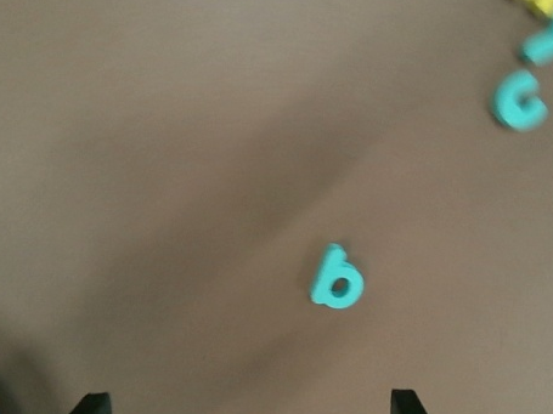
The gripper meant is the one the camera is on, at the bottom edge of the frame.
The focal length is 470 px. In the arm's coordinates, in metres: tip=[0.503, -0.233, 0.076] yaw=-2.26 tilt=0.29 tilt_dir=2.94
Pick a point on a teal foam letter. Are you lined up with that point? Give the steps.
Teal foam letter: at (337, 279)
Going straight down, the gripper lands at: (240, 288)
Offset right in the image ~ 0.051 m
Offset up in the image ~ 0.002 m
Image right, in the arm's axes = (cos(yaw), sin(yaw)) = (cos(-2.26), sin(-2.26)) = (-0.636, -0.772)
Image up, in the arm's axes = (-sin(yaw), cos(yaw)) = (0.772, -0.636)
Move = offset right * image right + offset up * image up = 0.051 * (-0.636, -0.772) + 0.002 * (0.772, -0.636) = (-0.031, -0.041) m
Target = tip + move = (0.503, -0.233) + (-0.031, -0.041) = (0.472, -0.274) m
Distance to move = sqrt((-0.031)**2 + (-0.041)**2) = 0.051 m
Lined up (within 0.02 m)? 0.051 >= 0.02, so no
